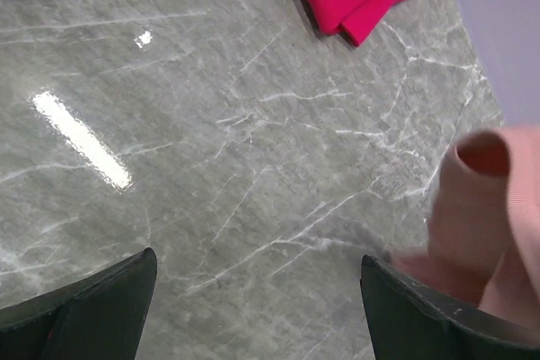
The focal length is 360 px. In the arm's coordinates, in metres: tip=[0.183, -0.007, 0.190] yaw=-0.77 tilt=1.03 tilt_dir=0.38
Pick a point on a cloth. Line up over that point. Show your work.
Cloth: pixel (352, 16)
Where the gripper would land: (144, 242)
Gap right in the picture ≈ 0.213 m
Gap up in the picture ≈ 0.251 m
Picture right, in the arm's axes = (cos(yaw), sin(yaw)) = (cos(-0.77), sin(-0.77)) = (0.718, -0.696)
Picture up, in the arm's axes = (-sin(yaw), cos(yaw)) = (0.696, 0.718)
Move = gap right × picture right + gap up × picture up = 0.213 × (0.718, -0.696) + 0.251 × (0.696, 0.718) = (0.328, 0.032) m
Target = tip + move = (0.183, -0.007) + (0.328, 0.032) = (0.511, 0.025) m
Distance to move = √(0.328² + 0.032²) = 0.330 m
Lined up already (within 0.02 m)? 0.330 ≥ 0.02, so no
